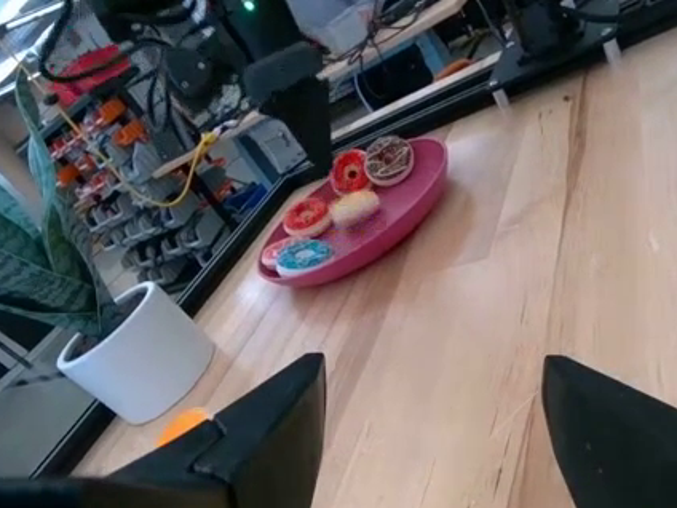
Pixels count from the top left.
Input: Would the centre of the photo get closer to the white pot at (x=139, y=369) if the white pot at (x=139, y=369) were nudged slightly leftward?
Output: no
Input: To put the white pot at (x=139, y=369) at the image centre by sliding the object itself, should it move right or left?
Output: right
